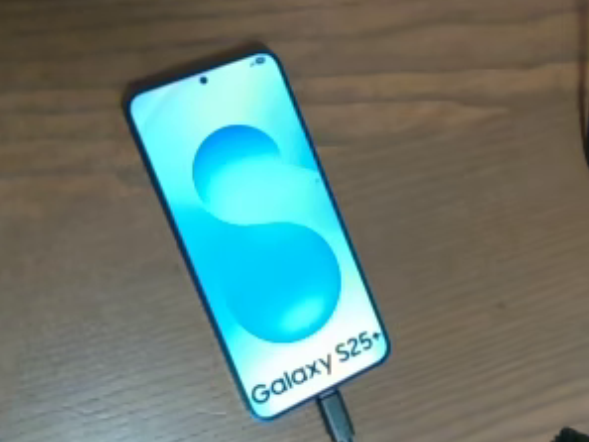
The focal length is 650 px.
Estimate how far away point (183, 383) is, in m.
0.285
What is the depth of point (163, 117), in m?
0.280
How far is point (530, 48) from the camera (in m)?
0.354
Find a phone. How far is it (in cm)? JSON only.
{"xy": [215, 113], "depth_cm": 28.7}
